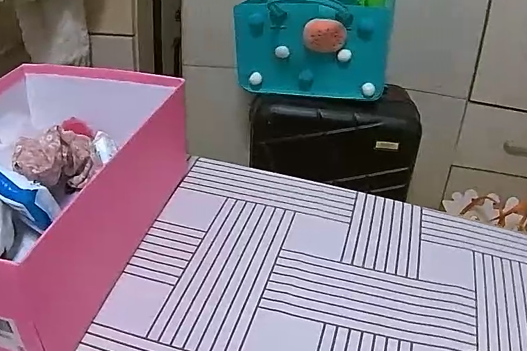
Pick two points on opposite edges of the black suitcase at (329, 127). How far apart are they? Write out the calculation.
Physical size ≈ 35.6 cm
Endpoints: (250, 110), (418, 147)
Apparent size = sqrt((418 - 250)^2 + (147 - 110)^2) = 172 px
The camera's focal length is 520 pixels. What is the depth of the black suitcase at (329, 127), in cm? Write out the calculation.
Distance from the camera = focal length * physical size / apparent size = 520 * 35.6 / 172 = 107.6 cm
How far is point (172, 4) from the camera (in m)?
1.337
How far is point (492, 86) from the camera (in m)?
1.152
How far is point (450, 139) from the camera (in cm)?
125.7
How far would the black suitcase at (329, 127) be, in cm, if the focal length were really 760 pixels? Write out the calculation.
Distance from the camera = focal length * physical size / apparent size = 760 * 35.6 / 172 = 157.3 cm
